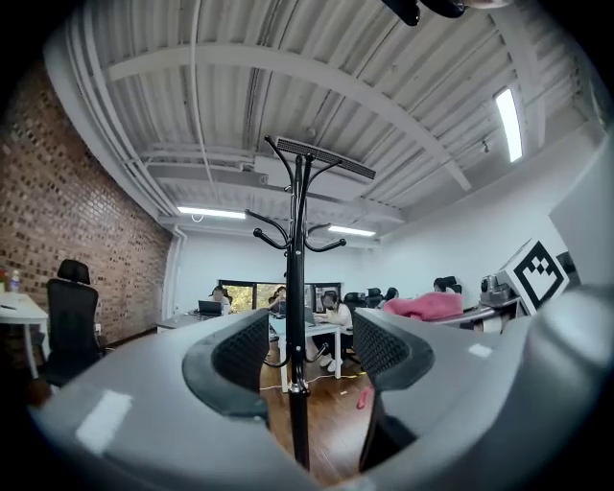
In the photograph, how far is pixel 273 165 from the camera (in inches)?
62.60

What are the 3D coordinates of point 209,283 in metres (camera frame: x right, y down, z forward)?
(-2.381, 1.033, 2.992)

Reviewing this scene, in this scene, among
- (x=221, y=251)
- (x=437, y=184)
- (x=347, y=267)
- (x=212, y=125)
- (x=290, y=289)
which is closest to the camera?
(x=290, y=289)

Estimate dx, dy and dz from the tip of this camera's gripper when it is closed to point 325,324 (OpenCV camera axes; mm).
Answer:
(198, 998, 1535)

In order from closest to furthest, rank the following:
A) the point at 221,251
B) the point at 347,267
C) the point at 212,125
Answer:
the point at 212,125 < the point at 221,251 < the point at 347,267

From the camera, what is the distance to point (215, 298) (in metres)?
2.104

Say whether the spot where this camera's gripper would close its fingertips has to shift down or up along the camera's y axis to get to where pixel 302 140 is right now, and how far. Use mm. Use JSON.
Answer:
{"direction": "up", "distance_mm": 1300}

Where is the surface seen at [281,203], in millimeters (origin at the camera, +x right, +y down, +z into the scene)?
(-585, -781, 2993)

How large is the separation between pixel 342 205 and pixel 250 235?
2071 millimetres

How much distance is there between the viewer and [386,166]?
6.405ft

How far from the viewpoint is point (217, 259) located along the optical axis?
3200 mm

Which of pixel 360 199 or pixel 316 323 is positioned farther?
pixel 360 199

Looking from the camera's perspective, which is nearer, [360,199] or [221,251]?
[360,199]

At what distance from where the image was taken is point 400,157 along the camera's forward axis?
1751 mm

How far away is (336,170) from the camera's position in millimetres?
1745

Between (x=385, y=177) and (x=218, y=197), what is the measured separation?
9.918 ft

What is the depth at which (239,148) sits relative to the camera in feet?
5.321

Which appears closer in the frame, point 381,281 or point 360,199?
point 360,199

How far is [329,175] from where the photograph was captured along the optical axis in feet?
5.887

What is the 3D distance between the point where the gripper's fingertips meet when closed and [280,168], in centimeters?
182.6

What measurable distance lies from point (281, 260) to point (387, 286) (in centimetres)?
294.7

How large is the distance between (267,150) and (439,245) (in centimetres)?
352.0

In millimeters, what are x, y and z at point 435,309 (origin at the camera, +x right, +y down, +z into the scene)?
(151, 83, 131)

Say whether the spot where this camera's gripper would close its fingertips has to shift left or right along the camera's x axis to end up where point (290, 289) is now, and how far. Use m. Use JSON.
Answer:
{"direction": "left", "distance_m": 0.057}

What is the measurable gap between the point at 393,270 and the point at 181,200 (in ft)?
17.670

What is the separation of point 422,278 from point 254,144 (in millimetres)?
3953

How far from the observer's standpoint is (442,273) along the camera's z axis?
2230 mm
